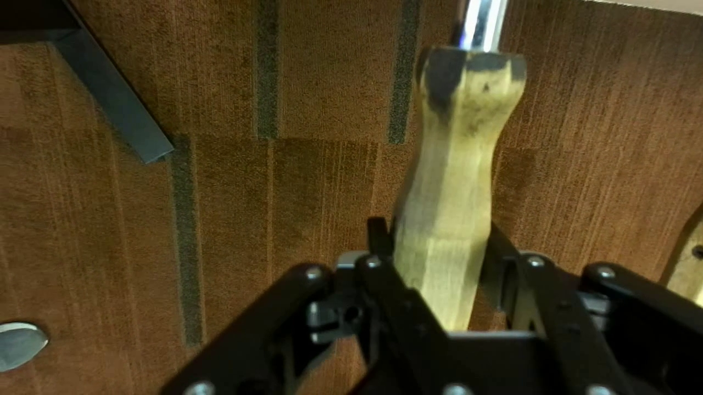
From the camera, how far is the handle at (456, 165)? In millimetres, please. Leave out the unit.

132

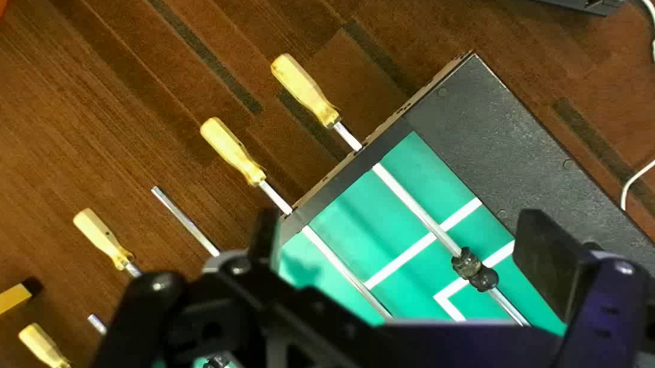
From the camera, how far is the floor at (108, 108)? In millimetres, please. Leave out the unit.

1461

